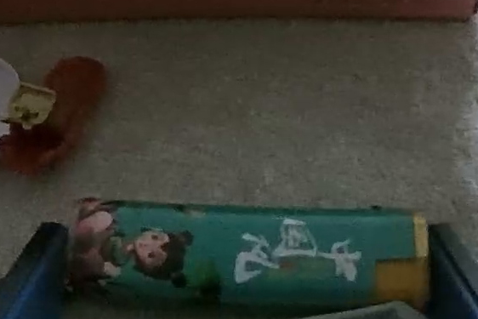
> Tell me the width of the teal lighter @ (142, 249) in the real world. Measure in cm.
2.1 cm.
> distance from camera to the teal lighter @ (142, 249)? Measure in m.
0.106 m.
